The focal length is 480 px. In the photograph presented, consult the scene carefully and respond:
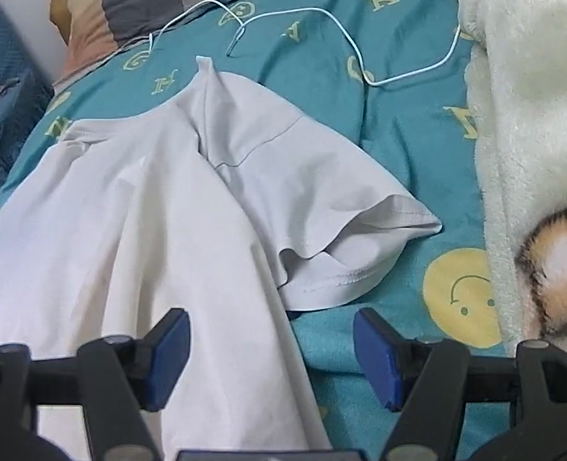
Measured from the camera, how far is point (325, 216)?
1.120ft

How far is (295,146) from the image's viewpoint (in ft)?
1.40

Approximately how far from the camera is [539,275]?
0.517 feet

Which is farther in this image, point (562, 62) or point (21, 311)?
point (21, 311)

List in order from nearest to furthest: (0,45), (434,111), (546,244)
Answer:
(546,244) < (434,111) < (0,45)

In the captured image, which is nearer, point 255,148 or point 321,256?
point 321,256

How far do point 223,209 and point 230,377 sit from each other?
0.14m

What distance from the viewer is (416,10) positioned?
21.82 inches

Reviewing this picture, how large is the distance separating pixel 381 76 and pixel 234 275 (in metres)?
0.31

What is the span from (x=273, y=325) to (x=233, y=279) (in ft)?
0.16

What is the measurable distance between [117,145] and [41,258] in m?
0.18

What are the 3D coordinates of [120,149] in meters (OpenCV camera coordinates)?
(-0.187, -0.092, 0.527)

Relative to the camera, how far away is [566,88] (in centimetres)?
17.3

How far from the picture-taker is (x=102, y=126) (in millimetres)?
614

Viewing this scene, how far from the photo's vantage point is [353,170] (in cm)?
37.9

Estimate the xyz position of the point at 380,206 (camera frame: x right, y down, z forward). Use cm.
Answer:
(6.8, -1.7, 33.5)

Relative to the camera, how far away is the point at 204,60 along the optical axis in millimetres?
588

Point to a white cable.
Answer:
(346, 36)
